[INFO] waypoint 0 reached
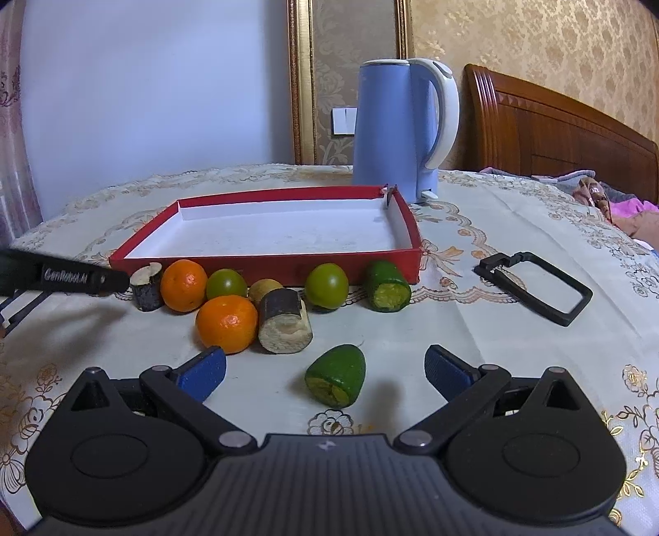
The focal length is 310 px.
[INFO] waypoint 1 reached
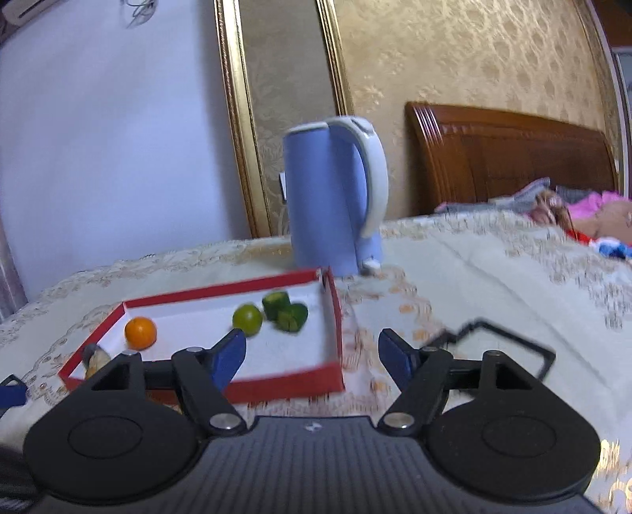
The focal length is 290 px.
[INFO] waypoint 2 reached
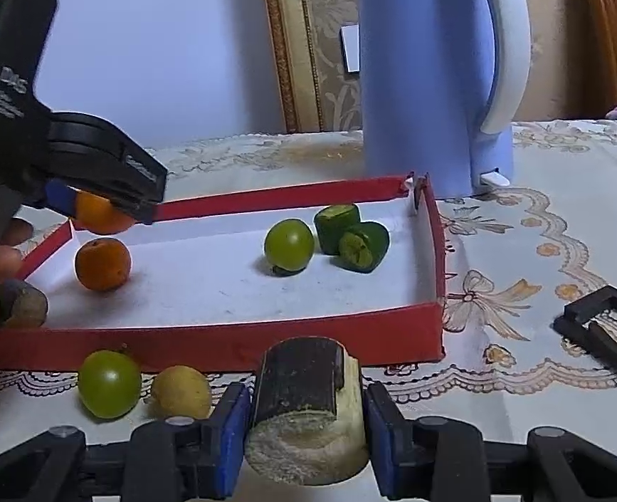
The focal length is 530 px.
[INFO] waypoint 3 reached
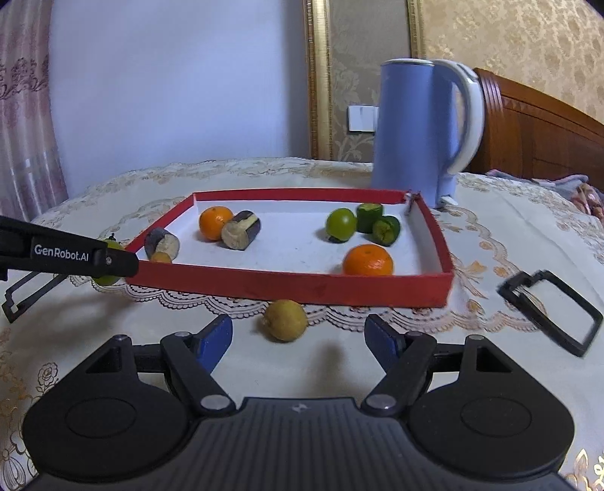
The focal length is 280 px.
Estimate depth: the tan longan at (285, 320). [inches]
Approx. 7 inches

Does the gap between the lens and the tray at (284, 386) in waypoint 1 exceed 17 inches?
No

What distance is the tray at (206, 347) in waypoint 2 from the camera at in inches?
Approx. 11 inches

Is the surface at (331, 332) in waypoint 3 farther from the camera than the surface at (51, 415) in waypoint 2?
No

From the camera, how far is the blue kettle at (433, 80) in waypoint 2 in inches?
Approx. 17 inches

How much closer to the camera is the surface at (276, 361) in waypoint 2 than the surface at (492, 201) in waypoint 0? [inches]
13 inches

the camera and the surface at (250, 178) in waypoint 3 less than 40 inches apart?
Yes

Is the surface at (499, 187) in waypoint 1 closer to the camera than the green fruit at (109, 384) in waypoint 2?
No

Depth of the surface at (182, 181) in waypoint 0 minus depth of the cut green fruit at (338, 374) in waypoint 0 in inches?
Approx. 20 inches

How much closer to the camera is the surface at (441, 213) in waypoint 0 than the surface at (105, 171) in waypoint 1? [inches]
19 inches

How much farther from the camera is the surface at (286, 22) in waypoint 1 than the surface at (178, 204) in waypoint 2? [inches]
13 inches

